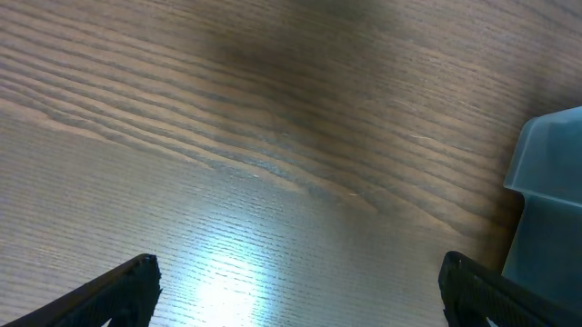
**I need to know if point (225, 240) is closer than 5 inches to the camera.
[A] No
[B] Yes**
A

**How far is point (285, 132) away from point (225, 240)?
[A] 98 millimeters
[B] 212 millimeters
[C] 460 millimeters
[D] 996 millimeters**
A

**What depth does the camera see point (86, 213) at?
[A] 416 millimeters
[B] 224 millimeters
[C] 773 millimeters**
B

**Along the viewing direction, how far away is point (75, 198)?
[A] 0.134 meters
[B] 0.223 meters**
B

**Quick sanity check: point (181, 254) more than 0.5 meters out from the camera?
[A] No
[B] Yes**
A

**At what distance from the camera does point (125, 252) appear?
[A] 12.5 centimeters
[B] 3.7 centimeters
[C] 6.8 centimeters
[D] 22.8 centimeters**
D

